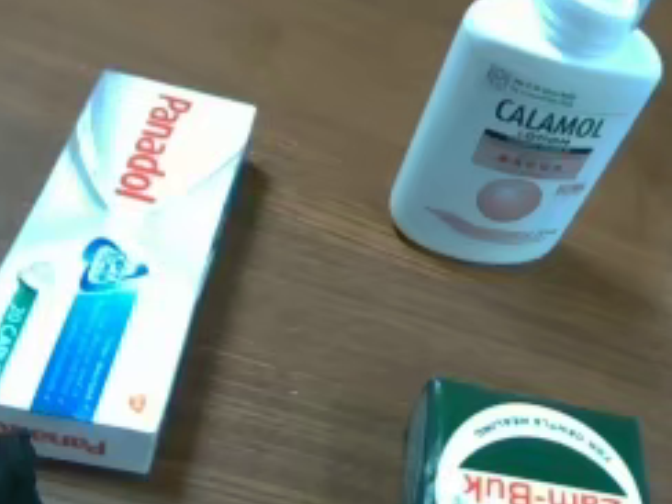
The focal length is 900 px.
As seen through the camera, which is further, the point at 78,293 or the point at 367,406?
the point at 367,406

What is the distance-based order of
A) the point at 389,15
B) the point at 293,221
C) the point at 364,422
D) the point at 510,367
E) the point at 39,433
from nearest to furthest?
the point at 39,433 < the point at 364,422 < the point at 510,367 < the point at 293,221 < the point at 389,15

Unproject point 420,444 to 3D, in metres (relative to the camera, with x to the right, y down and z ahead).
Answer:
(0.023, 0.051, 0.243)

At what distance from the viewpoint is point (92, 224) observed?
25.6cm

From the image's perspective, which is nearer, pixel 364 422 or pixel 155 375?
pixel 155 375

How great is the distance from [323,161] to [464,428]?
0.408 feet

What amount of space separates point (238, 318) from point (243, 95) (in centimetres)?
9.9

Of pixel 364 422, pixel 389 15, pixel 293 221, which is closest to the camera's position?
pixel 364 422

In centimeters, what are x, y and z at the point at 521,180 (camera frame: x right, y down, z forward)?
(5.8, -2.2, 27.3)

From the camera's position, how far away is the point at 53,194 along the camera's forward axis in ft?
0.85

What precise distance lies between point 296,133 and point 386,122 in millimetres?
38

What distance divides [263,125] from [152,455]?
0.451ft

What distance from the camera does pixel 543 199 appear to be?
0.922ft

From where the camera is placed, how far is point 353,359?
0.28 meters

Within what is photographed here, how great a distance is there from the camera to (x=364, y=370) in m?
0.28

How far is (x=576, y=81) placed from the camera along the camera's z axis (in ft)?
0.79

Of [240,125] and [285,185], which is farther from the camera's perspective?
[285,185]

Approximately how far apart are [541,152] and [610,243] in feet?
0.27

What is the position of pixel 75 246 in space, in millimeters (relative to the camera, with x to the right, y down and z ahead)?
(-68, -2, 251)

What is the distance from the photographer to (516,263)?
311 mm

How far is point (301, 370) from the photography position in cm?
27.1

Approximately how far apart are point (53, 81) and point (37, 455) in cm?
14.2

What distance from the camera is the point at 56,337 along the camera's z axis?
0.23 meters
